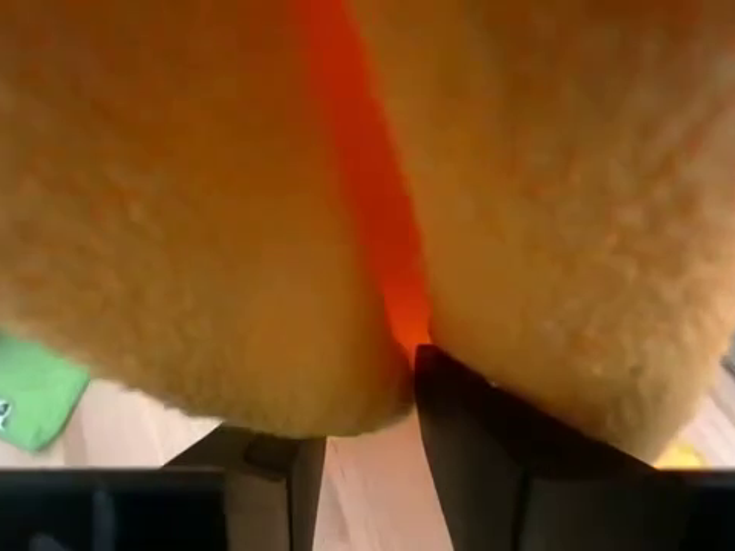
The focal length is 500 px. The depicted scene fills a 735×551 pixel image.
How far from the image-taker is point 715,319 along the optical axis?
0.234 ft

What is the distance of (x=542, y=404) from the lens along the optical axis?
0.082 m

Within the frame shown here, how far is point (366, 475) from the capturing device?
26.4 cm

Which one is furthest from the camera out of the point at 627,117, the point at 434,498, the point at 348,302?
the point at 434,498

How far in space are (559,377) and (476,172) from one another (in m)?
0.035

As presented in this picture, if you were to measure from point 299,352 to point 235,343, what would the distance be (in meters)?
0.011

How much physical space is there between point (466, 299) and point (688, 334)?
3.0 centimetres

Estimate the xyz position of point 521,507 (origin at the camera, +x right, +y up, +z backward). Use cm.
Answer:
(1.9, -2.9, -6.3)

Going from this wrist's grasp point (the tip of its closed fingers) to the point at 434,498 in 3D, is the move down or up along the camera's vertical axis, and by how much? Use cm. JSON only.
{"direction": "down", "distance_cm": 9.6}

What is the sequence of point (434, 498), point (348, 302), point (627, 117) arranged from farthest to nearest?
point (434, 498), point (348, 302), point (627, 117)

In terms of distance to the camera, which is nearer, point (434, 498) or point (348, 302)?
point (348, 302)

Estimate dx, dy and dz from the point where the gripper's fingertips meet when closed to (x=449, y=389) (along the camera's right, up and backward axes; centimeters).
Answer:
(1.1, 0.0, 2.4)

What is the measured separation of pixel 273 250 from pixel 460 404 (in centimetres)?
3.8

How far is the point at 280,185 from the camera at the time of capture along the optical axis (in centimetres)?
6.6

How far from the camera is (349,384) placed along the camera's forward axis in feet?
0.277

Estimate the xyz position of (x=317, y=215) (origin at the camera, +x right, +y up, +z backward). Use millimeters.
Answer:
(-7, 9, -71)

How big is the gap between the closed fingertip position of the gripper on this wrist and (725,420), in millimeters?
247

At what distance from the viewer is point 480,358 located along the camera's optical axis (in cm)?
8.5

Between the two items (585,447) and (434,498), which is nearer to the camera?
(585,447)

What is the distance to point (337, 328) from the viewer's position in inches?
3.13

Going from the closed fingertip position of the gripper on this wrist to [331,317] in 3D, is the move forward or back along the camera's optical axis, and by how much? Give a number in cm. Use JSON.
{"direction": "back", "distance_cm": 3.1}

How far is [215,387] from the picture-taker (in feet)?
0.236

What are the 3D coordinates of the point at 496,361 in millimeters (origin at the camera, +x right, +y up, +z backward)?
(21, -14, -82)

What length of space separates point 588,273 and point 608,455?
23mm

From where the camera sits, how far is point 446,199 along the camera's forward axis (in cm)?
7.0

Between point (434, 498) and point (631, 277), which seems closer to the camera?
point (631, 277)

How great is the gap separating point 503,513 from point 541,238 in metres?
0.037
